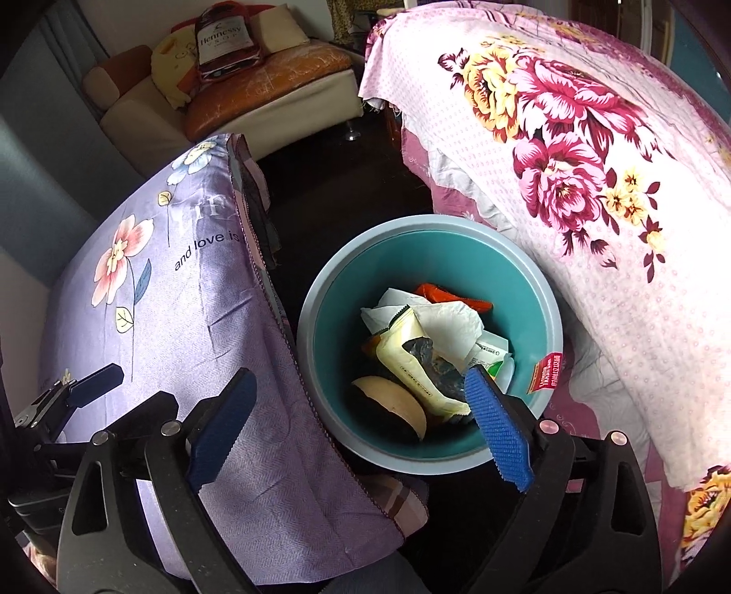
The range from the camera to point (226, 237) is 258 mm.
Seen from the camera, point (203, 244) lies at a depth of 247 mm.
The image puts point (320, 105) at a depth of 843 mm.
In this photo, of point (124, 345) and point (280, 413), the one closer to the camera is point (280, 413).
